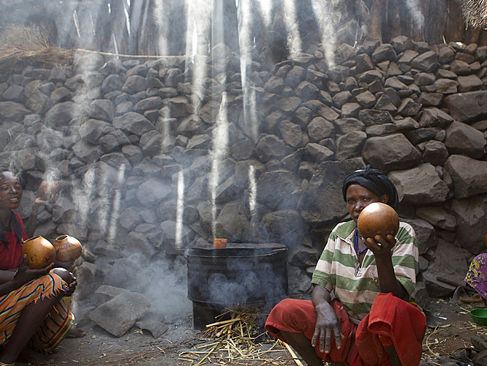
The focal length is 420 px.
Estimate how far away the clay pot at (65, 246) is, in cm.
316.8
